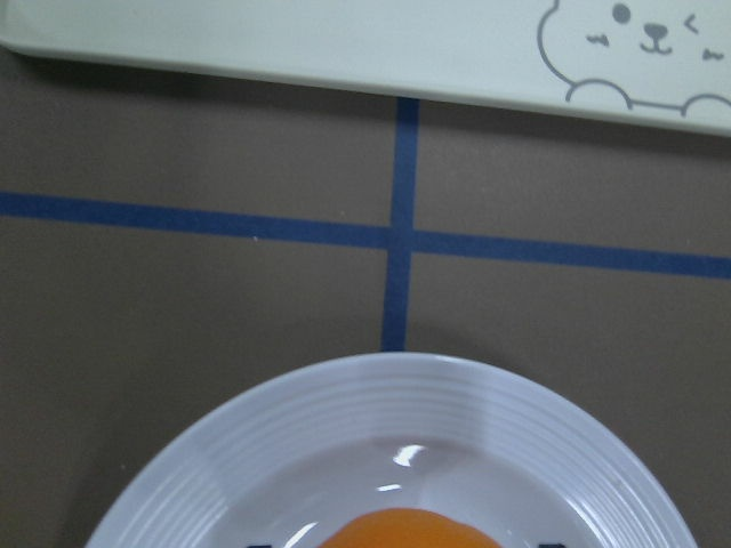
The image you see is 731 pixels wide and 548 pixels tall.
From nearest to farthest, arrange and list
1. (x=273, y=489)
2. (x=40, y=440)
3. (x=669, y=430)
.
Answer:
(x=273, y=489) < (x=40, y=440) < (x=669, y=430)

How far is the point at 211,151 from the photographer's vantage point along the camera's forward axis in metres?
0.224

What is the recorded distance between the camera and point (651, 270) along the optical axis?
0.231m

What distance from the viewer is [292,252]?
0.720ft

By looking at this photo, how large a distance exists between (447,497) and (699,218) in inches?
6.55

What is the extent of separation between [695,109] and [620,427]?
0.147 metres

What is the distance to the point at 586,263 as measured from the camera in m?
0.229

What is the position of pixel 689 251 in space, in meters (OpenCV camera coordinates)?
(0.143, -0.011, 0.234)

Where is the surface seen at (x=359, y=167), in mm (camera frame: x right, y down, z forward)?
(-3, -47, 228)

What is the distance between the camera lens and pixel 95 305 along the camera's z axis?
20.9cm

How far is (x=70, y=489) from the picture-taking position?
197 mm

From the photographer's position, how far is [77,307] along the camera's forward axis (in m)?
0.209

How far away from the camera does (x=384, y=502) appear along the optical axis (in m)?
0.190

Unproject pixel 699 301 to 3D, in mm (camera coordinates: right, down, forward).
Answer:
(146, 11, 230)

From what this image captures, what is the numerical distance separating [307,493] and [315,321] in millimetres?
65

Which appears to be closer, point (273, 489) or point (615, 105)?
point (273, 489)

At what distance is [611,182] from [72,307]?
23.3 cm

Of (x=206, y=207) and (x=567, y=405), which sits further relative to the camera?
(x=206, y=207)

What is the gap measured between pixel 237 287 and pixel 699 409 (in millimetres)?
200

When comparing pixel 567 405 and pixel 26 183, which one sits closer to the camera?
pixel 567 405

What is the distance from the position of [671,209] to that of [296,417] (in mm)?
187

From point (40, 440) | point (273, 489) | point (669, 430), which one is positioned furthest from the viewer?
point (669, 430)

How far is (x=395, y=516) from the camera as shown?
188 millimetres
